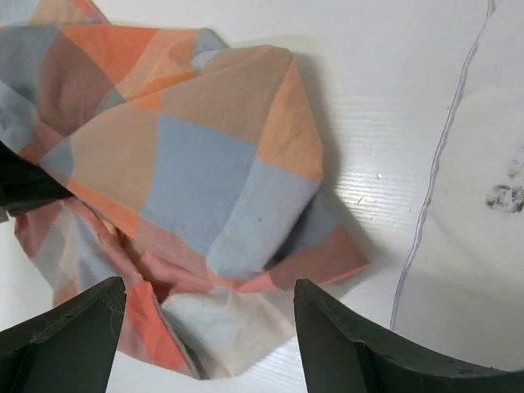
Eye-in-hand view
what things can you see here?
there's a crumpled checked cloth on a white surface, plus black gripper parts at the edges.
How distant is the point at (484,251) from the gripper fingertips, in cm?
~21.0 cm
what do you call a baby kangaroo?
a baby kangaroo is called a joey.
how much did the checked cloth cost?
i can't tell the price of the cloth from the photo.
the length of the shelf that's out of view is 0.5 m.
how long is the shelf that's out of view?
the shelf is 0.5 m long.
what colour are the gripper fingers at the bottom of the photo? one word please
black
